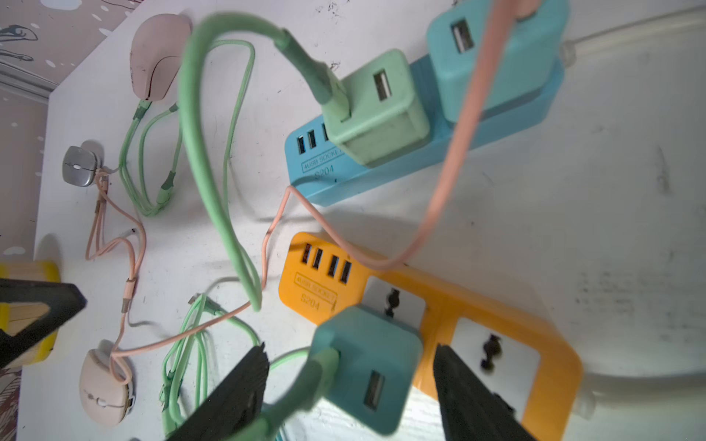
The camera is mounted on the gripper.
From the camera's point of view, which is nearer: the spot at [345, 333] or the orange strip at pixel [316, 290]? That would be the spot at [345, 333].
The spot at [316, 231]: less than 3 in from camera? no
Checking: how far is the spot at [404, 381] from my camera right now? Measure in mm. 87 mm, roughly.
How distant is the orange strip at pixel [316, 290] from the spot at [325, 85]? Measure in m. The distance is about 0.112 m.
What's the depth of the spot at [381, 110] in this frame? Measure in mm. The camera is 100 mm from the spot at [381, 110].
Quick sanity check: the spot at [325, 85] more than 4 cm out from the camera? yes
